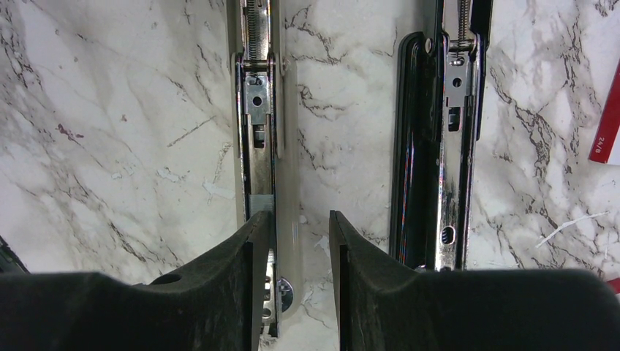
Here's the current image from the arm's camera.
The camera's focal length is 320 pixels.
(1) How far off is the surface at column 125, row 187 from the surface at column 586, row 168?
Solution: Somewhere around 10.1 inches.
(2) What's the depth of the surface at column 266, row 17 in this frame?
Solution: About 5.3 inches from the camera.
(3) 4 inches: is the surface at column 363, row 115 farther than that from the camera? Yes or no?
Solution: yes
